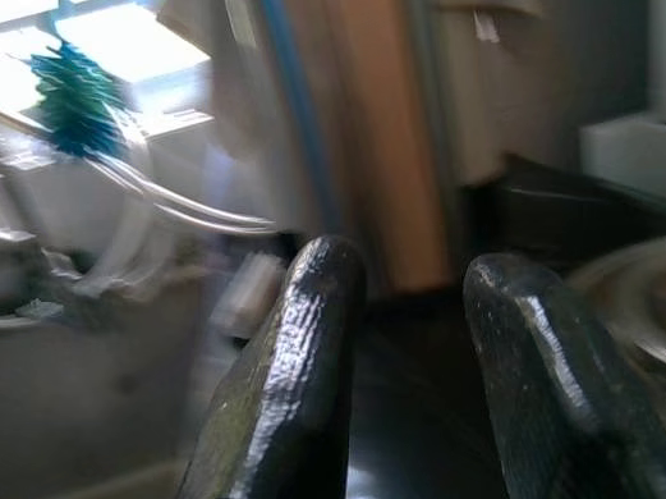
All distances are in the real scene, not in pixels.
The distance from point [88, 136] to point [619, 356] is 38.5 centimetres.
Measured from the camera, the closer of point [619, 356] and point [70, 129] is point [619, 356].
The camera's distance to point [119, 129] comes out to 37.4 centimetres.
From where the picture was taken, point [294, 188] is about 31.2 centimetres away.
